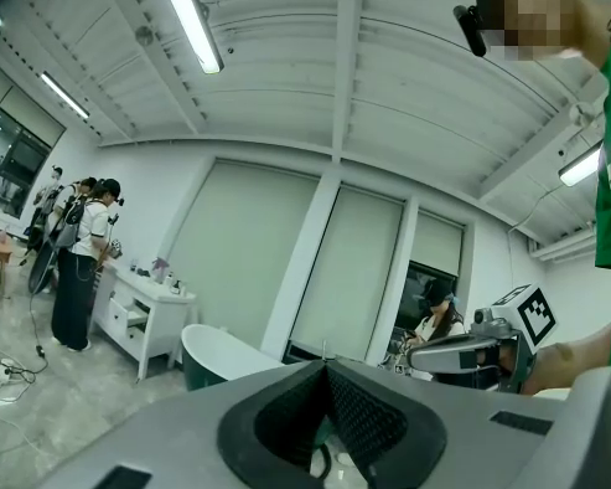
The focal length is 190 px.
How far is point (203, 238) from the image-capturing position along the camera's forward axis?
2103 mm

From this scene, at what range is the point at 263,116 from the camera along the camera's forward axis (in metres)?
1.977

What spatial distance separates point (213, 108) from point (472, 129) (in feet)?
9.046

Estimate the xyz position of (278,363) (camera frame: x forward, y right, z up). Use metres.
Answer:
(1.401, -0.248, -0.996)

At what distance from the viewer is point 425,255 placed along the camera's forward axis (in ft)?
6.053

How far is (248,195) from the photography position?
2.238 metres

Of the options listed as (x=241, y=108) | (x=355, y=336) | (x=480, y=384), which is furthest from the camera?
(x=241, y=108)

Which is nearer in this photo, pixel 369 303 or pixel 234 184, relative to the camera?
pixel 369 303

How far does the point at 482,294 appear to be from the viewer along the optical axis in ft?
4.728

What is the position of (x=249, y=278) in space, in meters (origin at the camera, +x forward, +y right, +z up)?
(1.908, -0.586, -0.347)

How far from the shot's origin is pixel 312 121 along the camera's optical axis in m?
1.852

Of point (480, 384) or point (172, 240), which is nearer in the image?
point (480, 384)

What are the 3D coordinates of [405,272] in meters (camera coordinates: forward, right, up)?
(1.627, 0.955, -0.250)

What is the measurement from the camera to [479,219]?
170.9 cm

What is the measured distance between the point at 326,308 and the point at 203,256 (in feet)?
4.875

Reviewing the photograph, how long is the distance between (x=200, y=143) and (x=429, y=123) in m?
2.804

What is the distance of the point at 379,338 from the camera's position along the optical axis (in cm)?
148.4

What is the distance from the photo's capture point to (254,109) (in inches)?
75.53

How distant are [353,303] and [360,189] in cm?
130.2

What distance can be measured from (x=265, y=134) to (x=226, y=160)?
2.423 feet

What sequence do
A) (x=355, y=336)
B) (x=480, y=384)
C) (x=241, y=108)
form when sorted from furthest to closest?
(x=241, y=108), (x=355, y=336), (x=480, y=384)

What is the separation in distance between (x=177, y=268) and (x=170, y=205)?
79.4 centimetres
